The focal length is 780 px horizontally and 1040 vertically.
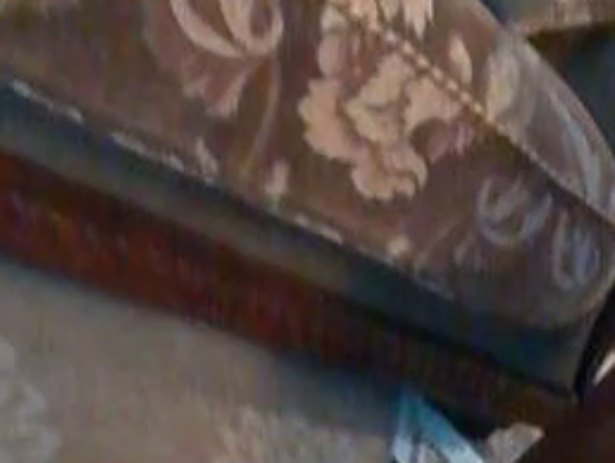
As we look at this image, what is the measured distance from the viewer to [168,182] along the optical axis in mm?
847

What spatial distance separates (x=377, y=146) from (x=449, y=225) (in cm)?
14.6

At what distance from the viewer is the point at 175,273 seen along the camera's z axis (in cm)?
90.6

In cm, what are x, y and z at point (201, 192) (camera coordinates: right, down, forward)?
(-11.7, -3.0, 87.3)

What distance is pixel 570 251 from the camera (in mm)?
1038

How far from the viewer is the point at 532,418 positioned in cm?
141.3

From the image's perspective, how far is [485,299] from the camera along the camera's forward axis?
988mm

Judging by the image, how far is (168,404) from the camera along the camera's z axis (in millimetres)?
948

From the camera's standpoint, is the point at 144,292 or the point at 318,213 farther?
the point at 144,292

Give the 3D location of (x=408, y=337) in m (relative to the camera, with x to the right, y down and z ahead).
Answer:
(0.150, 0.119, 1.140)

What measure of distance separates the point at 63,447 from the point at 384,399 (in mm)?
620

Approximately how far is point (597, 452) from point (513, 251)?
0.348m

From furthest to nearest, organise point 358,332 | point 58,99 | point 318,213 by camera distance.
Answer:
point 358,332 > point 318,213 > point 58,99

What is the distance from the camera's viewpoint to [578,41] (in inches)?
48.14

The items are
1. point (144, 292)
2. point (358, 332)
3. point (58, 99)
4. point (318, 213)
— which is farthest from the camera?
point (358, 332)

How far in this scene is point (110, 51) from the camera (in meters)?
0.635

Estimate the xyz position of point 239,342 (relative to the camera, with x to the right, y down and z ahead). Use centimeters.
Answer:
(-9.6, 11.9, 110.0)

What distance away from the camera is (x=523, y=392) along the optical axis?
1.349 meters

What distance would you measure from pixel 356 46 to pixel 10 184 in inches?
13.72

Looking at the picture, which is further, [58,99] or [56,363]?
[56,363]

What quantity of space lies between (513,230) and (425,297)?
0.193 m

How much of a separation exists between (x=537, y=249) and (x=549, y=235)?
0.020 metres
